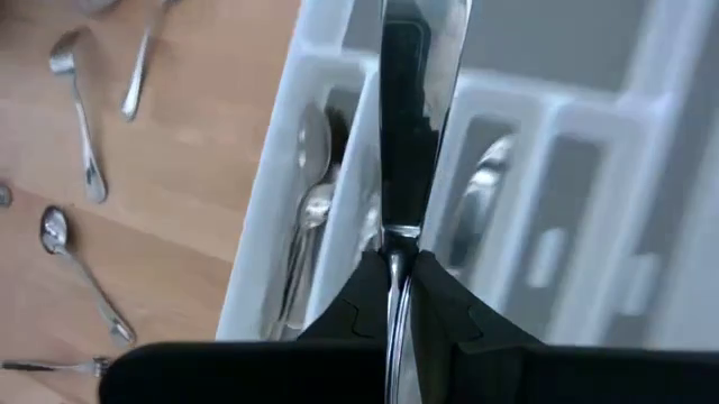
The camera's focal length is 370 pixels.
Input: I want the one farther from the camera, pixel 317,147 or the slim shiny metal table knife located at 418,101.
Output: pixel 317,147
Input: Distance of pixel 130,321 from the lens?
Output: 35.8cm
Input: How far into the scene is pixel 570,191, counting from the camera?
Output: 24.1cm
Input: Quick one: how much further out is pixel 146,340 than pixel 672,121?
Output: 13.5cm
Input: Given pixel 78,237 and pixel 479,61, return the one closer to the camera.
Output: pixel 479,61
Input: How far apart, point to point, are the slim shiny metal table knife located at 418,101 and pixel 130,321?
Output: 38.7cm
Input: Straight-line distance, pixel 146,340 to pixel 570,191?
Output: 39.3cm
